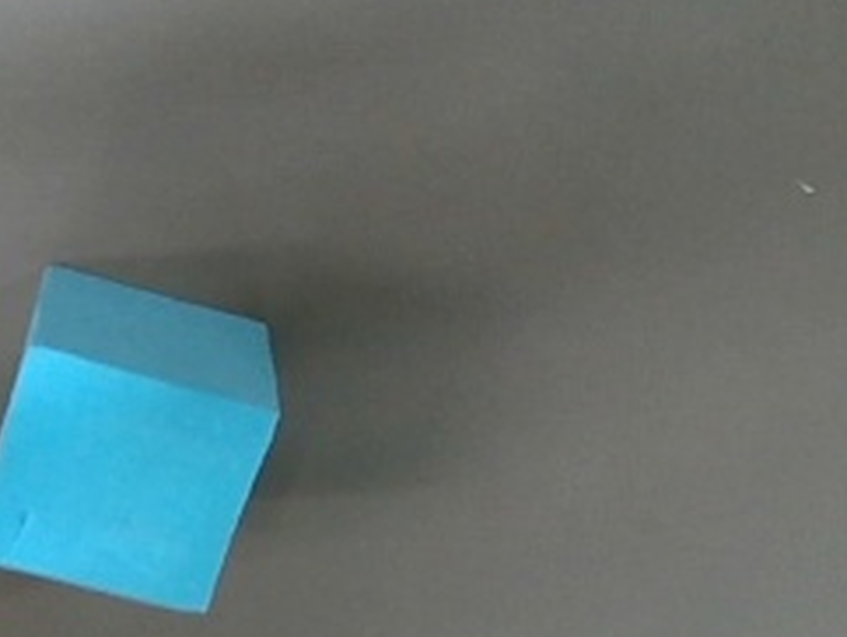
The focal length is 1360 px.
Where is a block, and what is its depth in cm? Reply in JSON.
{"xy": [124, 442], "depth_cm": 32.0}
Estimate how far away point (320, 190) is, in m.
0.359
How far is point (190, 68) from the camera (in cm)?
34.4
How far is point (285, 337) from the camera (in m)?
0.376
